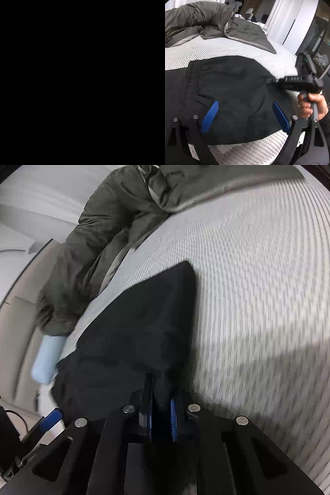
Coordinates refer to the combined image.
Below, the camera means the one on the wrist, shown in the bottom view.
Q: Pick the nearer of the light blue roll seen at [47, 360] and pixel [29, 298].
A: the light blue roll seen at [47, 360]
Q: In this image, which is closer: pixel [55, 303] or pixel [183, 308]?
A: pixel [183, 308]
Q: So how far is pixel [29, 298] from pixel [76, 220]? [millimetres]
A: 977 mm
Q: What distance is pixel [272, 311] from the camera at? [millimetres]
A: 107 mm
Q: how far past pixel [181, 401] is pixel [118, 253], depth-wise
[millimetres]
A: 466 mm
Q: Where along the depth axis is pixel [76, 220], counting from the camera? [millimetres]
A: 1211 mm
